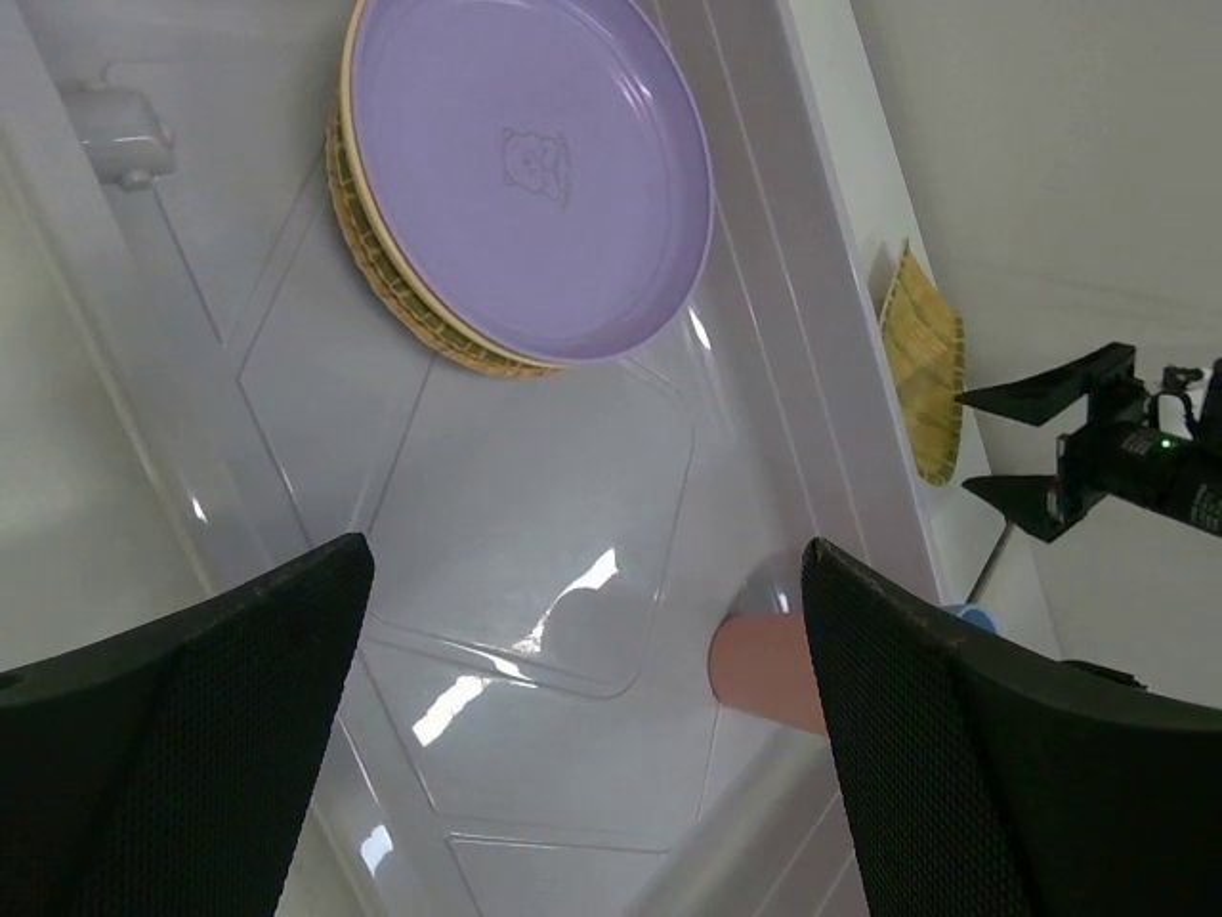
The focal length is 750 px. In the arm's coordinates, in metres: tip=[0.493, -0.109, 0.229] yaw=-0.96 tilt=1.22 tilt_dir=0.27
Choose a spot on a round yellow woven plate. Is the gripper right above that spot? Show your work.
Round yellow woven plate: pixel (384, 234)
Going straight down, the gripper lands at: (252, 580)
Offset right in the picture ~ 0.019 m
Offset up in the picture ~ 0.135 m
Picture right, in the arm's axes = (cos(yaw), sin(yaw)) = (cos(-0.96), sin(-0.96)) = (0.574, -0.819)
Picture up, in the arm's axes = (-sin(yaw), cos(yaw)) = (0.819, 0.574)
Move = offset right * picture right + offset up * picture up = 0.019 * (0.574, -0.819) + 0.135 * (0.819, 0.574) = (0.121, 0.062) m
Target = tip + move = (0.493, -0.109) + (0.121, 0.062) = (0.614, -0.047) m
Length of the move = sqrt(0.121**2 + 0.062**2) = 0.136 m
Lined up (within 0.02 m)? 0.136 >= 0.02, so no
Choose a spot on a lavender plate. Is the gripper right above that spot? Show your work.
Lavender plate: pixel (531, 144)
Going straight down, the gripper lands at: (252, 580)
Offset right in the picture ~ 0.091 m
Offset up in the picture ~ 0.211 m
Picture right, in the arm's axes = (cos(yaw), sin(yaw)) = (cos(-0.96), sin(-0.96)) = (0.574, -0.819)
Picture up, in the arm's axes = (-sin(yaw), cos(yaw)) = (0.819, 0.574)
Move = offset right * picture right + offset up * picture up = 0.091 * (0.574, -0.819) + 0.211 * (0.819, 0.574) = (0.225, 0.047) m
Target = tip + move = (0.493, -0.109) + (0.225, 0.047) = (0.718, -0.062) m
Length of the move = sqrt(0.225**2 + 0.047**2) = 0.230 m
Lined up (within 0.02 m)? 0.230 >= 0.02, so no
